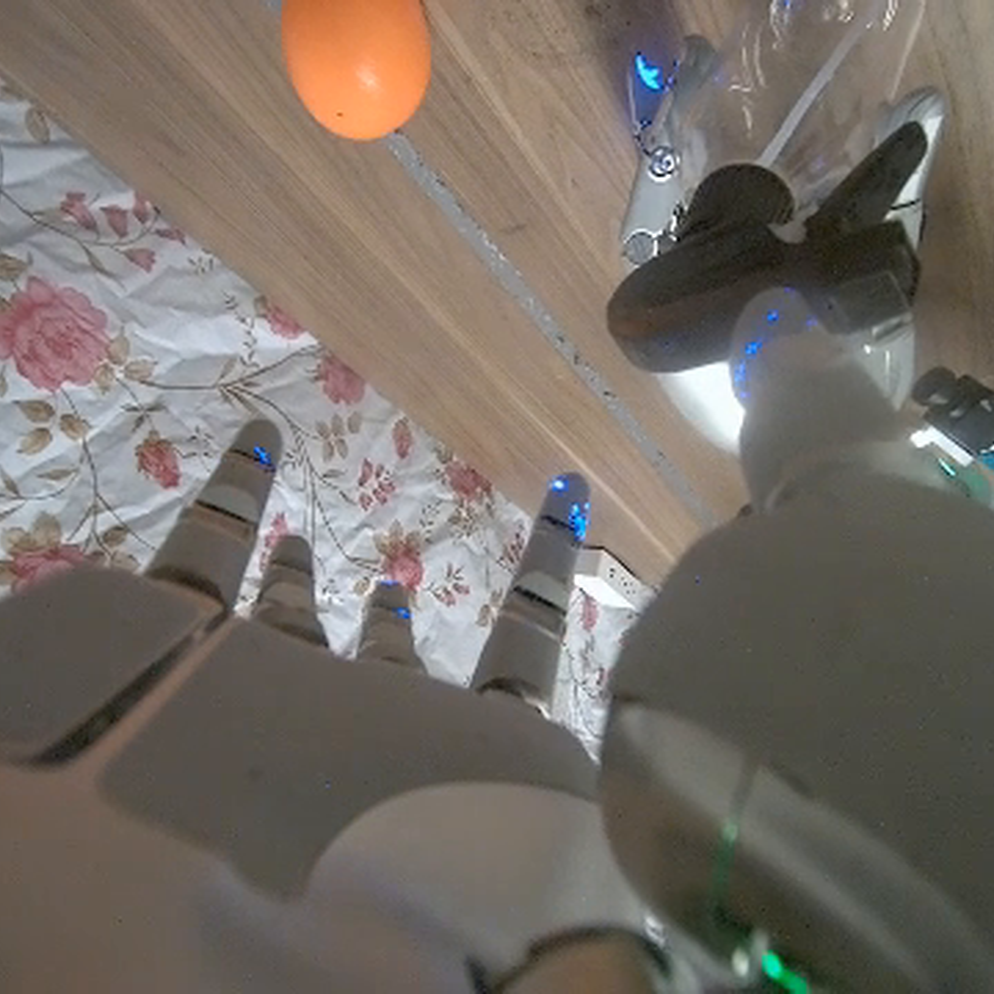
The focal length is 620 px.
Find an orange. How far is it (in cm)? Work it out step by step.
Pixel: (357, 42)
Endpoints: (288, 70), (429, 70)
Size in pixels = 429 - 288 = 141 px
Real size: about 6.8 cm
Depth = focal length * real size / size in pixels = 620 * 6.8 / 141 = 29.9 cm
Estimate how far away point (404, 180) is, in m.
0.425
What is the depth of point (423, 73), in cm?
30.8
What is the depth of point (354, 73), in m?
0.291
